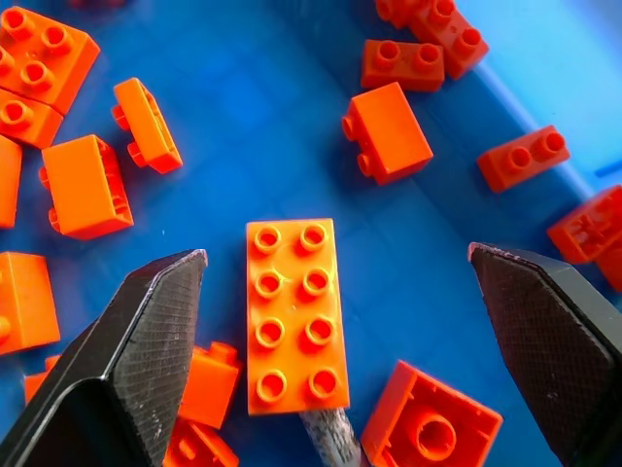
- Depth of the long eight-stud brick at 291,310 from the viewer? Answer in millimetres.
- About 116 mm.
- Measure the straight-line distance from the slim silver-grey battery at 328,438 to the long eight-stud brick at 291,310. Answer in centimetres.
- Straight line: 3.8 cm.
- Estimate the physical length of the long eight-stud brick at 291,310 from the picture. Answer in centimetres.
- 5.7 cm.
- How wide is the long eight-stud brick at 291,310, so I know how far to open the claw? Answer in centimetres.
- It measures about 2.8 cm.
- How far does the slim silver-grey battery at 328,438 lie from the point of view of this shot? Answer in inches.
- 4.4 in from the camera.
